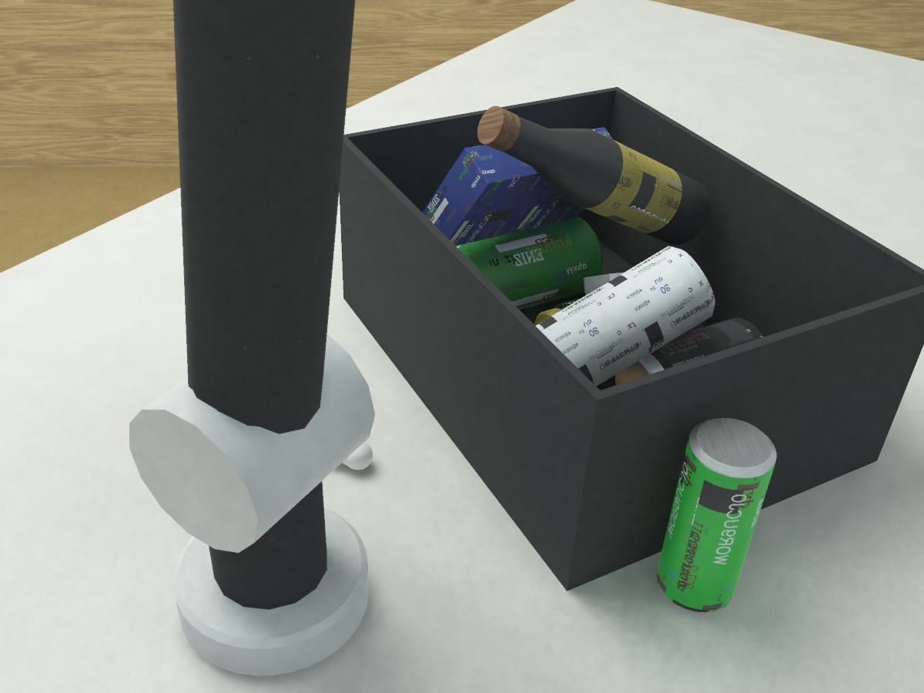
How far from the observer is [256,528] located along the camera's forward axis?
1.658ft

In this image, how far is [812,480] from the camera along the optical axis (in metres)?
0.74

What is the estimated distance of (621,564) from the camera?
67.4cm

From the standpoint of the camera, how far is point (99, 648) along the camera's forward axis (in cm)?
60.7

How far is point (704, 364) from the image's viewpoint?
0.59 meters

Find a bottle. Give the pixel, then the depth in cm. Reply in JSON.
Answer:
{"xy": [603, 175], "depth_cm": 75.9}

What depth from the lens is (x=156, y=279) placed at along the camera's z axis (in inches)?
37.51

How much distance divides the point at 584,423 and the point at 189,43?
0.32m

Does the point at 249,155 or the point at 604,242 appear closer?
the point at 249,155

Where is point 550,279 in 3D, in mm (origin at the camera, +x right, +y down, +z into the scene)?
(83, -62, 892)

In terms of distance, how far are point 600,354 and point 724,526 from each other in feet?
0.58

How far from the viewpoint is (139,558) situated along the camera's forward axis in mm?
666

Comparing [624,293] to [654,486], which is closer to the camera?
[654,486]

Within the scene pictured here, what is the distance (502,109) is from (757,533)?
367mm

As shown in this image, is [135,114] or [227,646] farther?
[135,114]

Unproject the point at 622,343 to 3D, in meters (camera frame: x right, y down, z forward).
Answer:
(0.121, -0.002, 0.725)

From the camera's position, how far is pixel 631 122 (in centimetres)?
94.1

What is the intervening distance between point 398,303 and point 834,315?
1.134 ft
